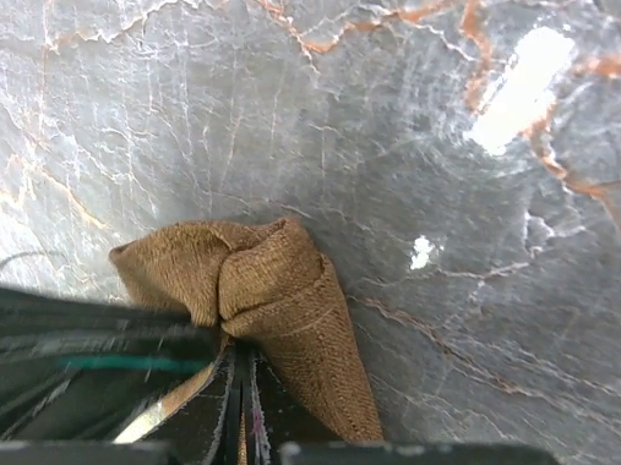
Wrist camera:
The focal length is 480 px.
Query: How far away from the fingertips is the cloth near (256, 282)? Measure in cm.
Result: About 4.0 cm
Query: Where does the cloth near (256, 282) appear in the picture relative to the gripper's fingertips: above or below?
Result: Above
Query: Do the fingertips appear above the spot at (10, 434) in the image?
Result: Yes
